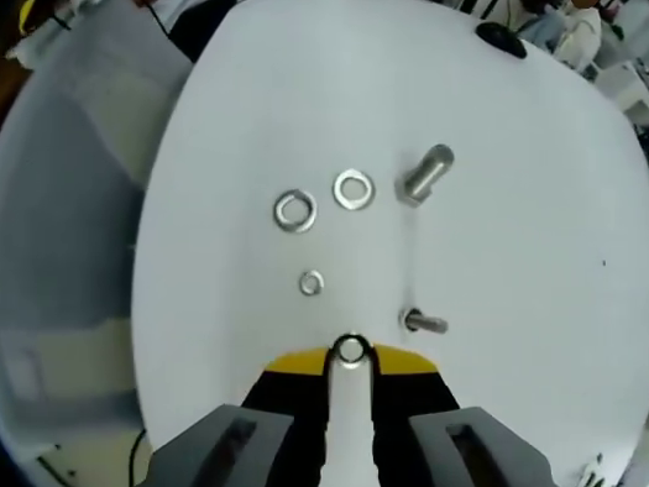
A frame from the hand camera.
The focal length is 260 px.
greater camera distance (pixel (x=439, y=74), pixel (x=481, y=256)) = pixel (x=439, y=74)
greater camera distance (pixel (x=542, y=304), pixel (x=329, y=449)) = pixel (x=542, y=304)
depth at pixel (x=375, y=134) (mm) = 226
